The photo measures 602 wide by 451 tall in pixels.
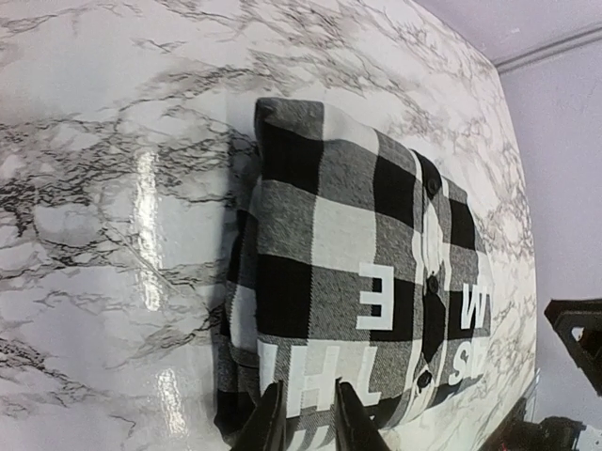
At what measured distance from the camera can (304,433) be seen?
138 millimetres

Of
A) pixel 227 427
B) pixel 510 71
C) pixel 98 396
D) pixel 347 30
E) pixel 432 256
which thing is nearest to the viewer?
pixel 98 396

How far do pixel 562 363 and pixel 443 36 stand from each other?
0.721 m

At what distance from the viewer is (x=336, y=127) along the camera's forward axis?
17.5 cm

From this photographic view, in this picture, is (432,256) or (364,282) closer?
(364,282)

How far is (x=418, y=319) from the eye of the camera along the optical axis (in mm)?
188

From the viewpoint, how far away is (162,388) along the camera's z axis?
0.507 feet

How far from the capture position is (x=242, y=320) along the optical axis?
0.154 m

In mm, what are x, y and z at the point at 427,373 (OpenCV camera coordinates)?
(82, 96, 191)

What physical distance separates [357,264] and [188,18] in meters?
0.207

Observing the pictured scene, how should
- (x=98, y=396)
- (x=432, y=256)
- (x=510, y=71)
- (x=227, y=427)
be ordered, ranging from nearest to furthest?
(x=98, y=396)
(x=227, y=427)
(x=432, y=256)
(x=510, y=71)

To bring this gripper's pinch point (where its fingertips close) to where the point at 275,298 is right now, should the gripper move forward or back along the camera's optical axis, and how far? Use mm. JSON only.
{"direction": "forward", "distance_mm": 48}

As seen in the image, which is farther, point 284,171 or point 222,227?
point 222,227

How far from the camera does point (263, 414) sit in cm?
7.2

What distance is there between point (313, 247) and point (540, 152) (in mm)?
674

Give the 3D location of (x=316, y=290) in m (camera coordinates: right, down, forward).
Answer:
(0.005, 0.028, 0.151)

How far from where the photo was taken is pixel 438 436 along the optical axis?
0.983 feet

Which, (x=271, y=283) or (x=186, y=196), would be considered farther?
(x=186, y=196)

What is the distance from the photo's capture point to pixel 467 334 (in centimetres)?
22.0

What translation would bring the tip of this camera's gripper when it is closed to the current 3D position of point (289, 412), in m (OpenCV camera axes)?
(-0.009, 0.031, 0.039)

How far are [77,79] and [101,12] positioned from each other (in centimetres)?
5.6

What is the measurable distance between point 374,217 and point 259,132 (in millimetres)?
80

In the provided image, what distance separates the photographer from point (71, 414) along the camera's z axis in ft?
0.397

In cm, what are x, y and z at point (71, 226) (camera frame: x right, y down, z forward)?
(-12.6, -0.3, 13.7)

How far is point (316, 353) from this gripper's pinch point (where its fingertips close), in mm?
53

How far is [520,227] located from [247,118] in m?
0.530

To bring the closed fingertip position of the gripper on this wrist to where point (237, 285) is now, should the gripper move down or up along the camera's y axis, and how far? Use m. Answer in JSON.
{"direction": "up", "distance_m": 0.026}
